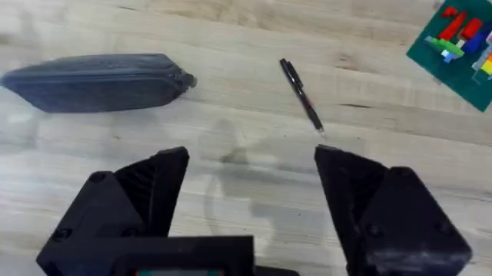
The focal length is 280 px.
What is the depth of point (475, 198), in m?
0.459
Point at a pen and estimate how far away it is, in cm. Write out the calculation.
Position in the image: (300, 95)
Edge pixels: (283, 59), (322, 132)
Apparent size = √((322 - 283)² + (132 - 59)²) = 83 px
True size ≈ 13.4 cm
Distance = focal length × true size / apparent size = 280 × 13.4 / 83 = 45.2 cm
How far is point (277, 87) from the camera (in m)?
0.457
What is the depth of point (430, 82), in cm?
46.6
